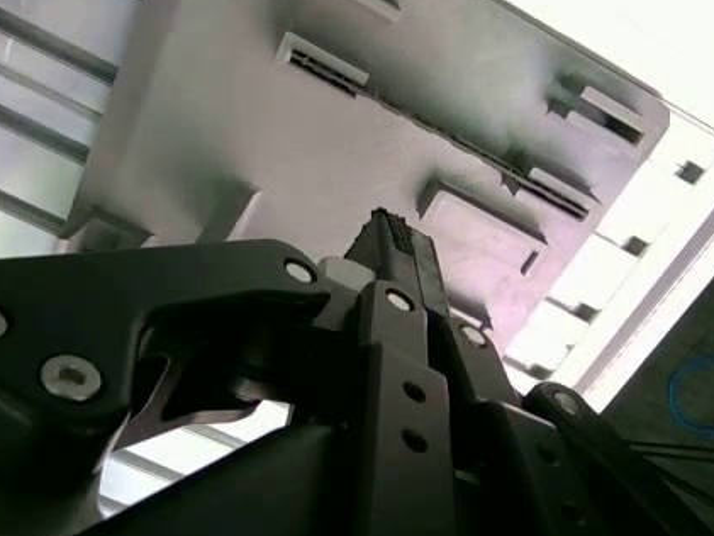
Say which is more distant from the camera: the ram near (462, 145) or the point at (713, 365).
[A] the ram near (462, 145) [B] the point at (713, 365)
B

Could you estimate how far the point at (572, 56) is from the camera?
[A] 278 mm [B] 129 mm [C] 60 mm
A

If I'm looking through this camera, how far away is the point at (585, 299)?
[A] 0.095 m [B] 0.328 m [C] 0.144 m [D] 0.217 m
B

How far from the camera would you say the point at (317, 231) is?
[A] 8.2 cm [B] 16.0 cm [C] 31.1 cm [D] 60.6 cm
C

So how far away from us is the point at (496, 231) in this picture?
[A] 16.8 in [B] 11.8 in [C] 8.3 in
B

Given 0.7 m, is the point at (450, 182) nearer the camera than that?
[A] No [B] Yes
B

